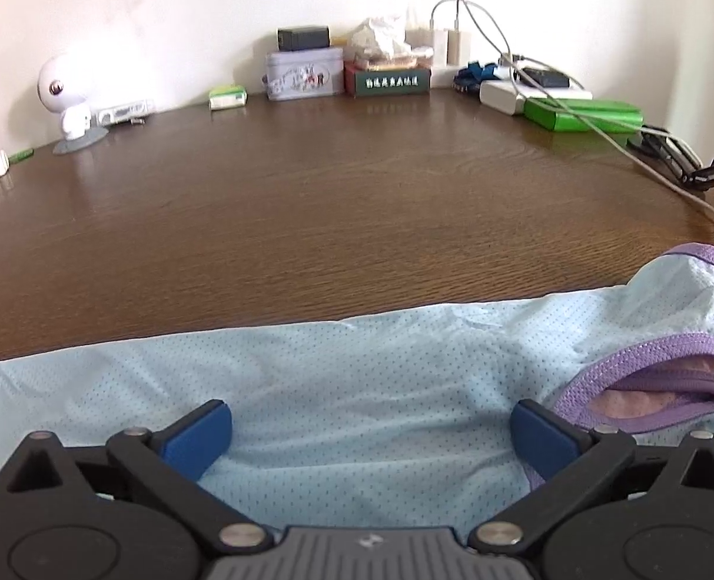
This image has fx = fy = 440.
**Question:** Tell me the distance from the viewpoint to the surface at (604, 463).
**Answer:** ~7.7 cm

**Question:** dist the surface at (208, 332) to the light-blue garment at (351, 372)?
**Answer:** ~6.5 cm

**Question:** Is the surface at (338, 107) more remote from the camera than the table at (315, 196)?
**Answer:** Yes

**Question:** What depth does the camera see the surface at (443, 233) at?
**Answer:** ~25.8 cm

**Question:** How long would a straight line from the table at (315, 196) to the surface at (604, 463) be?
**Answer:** ~26.0 cm

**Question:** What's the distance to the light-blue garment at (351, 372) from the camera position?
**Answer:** ~16.3 cm

